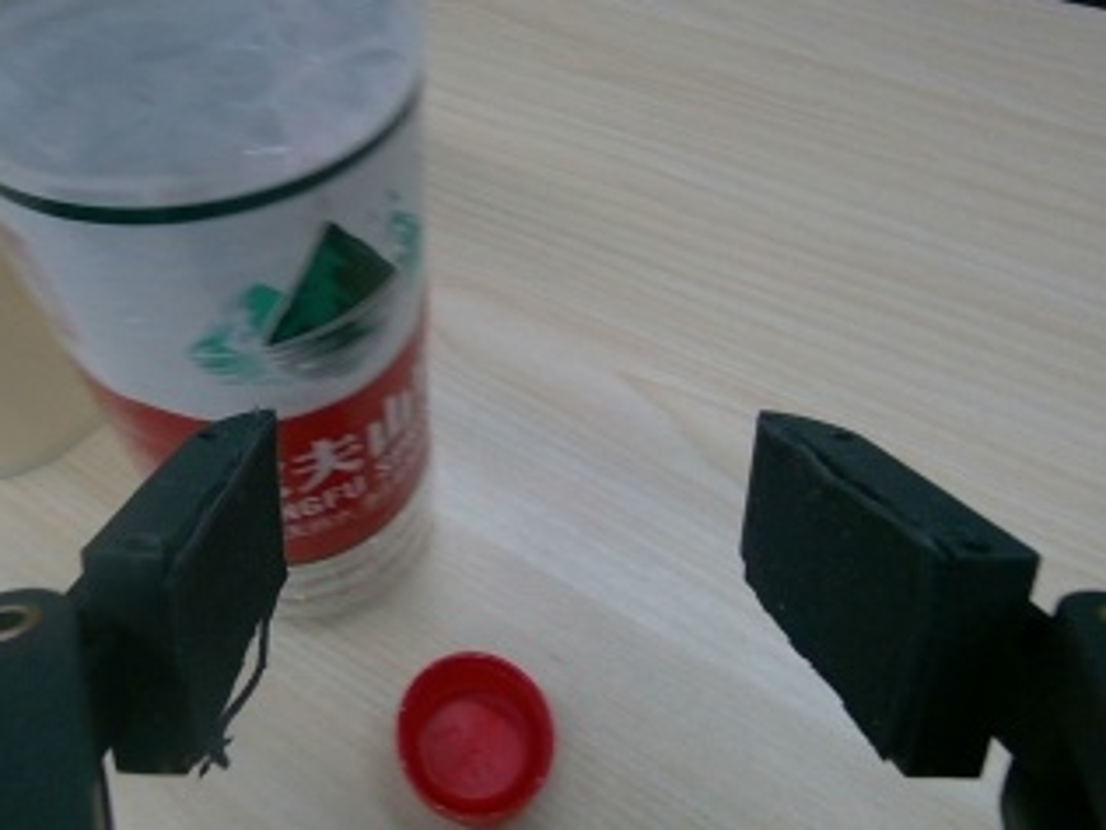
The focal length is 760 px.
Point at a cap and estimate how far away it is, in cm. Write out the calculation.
Pixel: (470, 733)
Edges: (397, 738), (554, 738)
Span in the image = 554 − 397 = 157 px
Actual span ≈ 3.2 cm
Depth = focal length × actual span ÷ span in the image = 760 × 3.2 ÷ 157 = 15.5 cm
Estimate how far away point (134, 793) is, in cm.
15.9
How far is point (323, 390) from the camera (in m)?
0.117
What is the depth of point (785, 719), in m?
0.168
